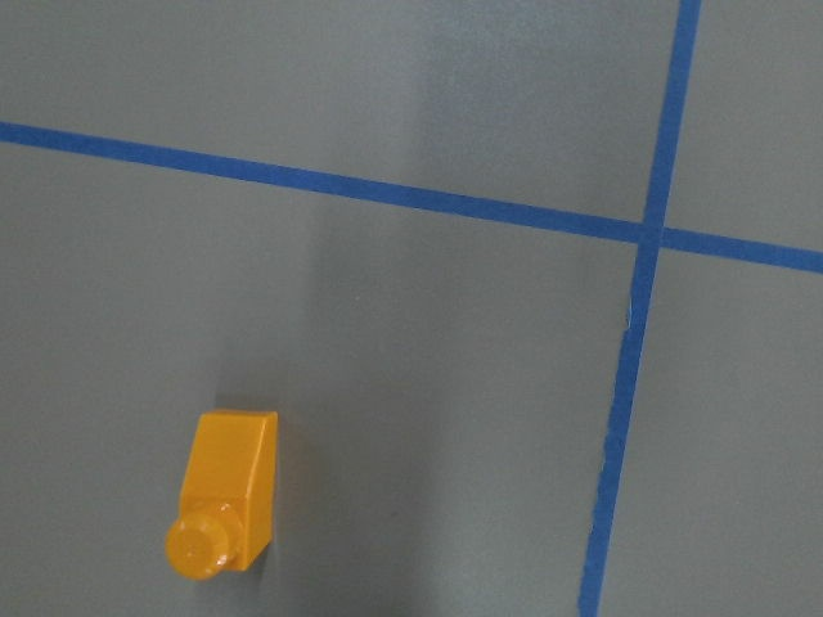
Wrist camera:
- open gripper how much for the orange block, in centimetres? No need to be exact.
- 4cm
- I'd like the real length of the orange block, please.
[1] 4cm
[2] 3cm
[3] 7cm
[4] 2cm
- [3] 7cm
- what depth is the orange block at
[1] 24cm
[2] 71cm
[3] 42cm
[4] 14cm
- [1] 24cm
